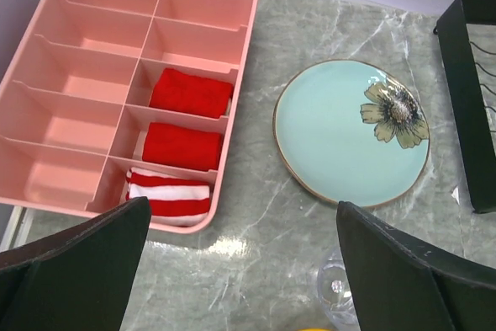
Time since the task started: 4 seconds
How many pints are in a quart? Two pints.
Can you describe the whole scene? A pink divided organizer with folded red and red-and-white cloth items sits on a grey marbled surface, next to a light blue plate with a flower design. A clear glass item is near the bottom, and part of a dark rack-like object is at the right edge. Two dark gripper fingers reach in from the lower corners.
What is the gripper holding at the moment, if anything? Nothing, it looks empty.
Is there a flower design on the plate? Yes, there is.
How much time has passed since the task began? 4 seconds have passed since the task began.
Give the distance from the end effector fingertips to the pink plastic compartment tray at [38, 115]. 341mm
